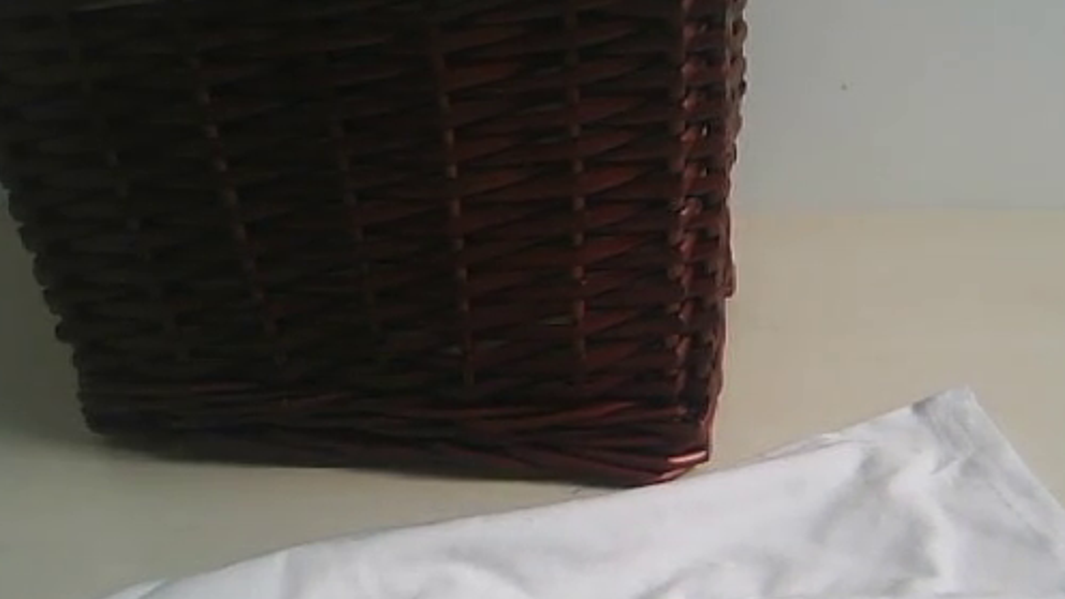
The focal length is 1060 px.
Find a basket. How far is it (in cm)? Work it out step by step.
Position in the image: (361, 209)
Edges: (18, 221), (726, 221)
Span in the image = 726 - 18 = 708 px
Actual span ≈ 27.0 cm
Distance from the camera = focal length × actual span / span in the image = 1060 × 27.0 / 708 = 40.4 cm
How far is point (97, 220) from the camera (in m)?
0.402
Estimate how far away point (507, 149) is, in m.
0.369
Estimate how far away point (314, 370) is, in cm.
43.5
